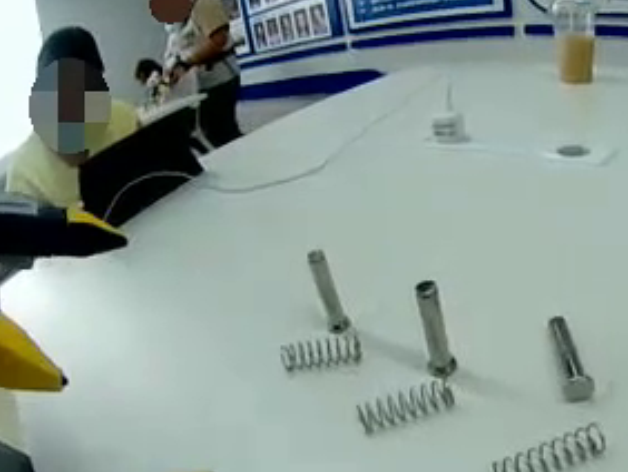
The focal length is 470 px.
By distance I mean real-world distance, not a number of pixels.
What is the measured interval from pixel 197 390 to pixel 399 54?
2790 mm

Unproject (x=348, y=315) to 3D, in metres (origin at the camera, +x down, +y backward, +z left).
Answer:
(0.056, -0.329, -0.024)

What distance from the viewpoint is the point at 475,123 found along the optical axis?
653 millimetres

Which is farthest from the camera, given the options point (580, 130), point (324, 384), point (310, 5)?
point (310, 5)

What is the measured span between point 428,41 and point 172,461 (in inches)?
106.48

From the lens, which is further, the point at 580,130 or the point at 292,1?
the point at 292,1

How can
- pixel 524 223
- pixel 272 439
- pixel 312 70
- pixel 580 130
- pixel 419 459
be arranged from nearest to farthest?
pixel 419 459 → pixel 272 439 → pixel 524 223 → pixel 580 130 → pixel 312 70

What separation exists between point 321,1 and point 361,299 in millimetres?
3127

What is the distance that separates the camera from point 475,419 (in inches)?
8.45

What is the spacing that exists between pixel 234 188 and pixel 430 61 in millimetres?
2283

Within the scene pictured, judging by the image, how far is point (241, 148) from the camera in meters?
0.89

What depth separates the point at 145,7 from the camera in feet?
14.04

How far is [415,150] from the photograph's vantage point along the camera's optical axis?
0.61 m

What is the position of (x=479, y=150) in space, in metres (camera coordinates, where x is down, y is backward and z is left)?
(-0.108, -0.545, -0.200)

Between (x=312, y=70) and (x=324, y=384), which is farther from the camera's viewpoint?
(x=312, y=70)

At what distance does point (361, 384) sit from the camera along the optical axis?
0.869 ft

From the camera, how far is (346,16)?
114.05 inches

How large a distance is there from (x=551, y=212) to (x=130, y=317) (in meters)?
0.40

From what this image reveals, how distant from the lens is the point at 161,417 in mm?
292

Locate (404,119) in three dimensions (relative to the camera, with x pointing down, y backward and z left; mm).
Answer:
(-198, -766, -145)

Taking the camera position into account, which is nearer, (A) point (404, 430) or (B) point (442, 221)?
(A) point (404, 430)

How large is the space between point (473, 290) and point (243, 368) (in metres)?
0.17

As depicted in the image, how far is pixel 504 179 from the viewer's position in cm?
45.4
